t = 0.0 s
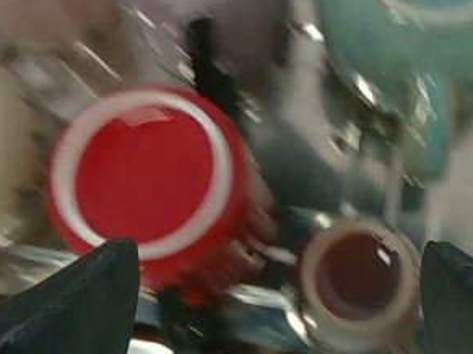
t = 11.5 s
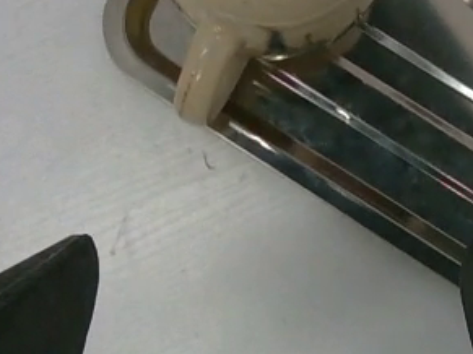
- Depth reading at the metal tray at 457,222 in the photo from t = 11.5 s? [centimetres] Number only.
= 31.5
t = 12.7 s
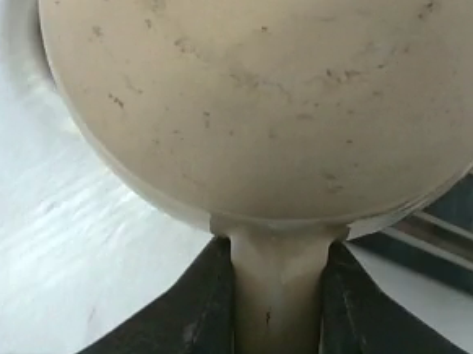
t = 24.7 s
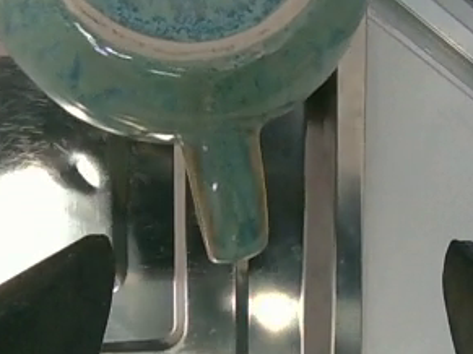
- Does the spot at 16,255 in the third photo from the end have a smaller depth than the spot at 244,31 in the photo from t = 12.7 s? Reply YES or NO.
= NO
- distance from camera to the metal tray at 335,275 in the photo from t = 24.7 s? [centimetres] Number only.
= 24.1
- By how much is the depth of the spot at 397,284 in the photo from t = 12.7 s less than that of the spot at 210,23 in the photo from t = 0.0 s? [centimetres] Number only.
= 6.4
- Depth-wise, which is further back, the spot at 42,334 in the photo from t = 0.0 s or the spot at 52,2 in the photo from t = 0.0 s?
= spot at 52,2 in the photo from t = 0.0 s
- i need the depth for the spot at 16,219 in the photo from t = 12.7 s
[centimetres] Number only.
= 23.4
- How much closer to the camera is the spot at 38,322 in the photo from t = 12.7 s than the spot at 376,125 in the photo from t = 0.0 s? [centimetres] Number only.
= 11.0
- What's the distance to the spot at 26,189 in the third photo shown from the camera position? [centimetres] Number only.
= 23.4
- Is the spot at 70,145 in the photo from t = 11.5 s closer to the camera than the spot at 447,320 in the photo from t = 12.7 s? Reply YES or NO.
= NO
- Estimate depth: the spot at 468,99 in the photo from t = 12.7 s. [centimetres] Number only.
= 9.9
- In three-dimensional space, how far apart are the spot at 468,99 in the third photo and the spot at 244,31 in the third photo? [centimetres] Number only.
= 3.7
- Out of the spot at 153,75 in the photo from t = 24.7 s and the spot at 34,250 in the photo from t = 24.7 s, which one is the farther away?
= spot at 34,250 in the photo from t = 24.7 s
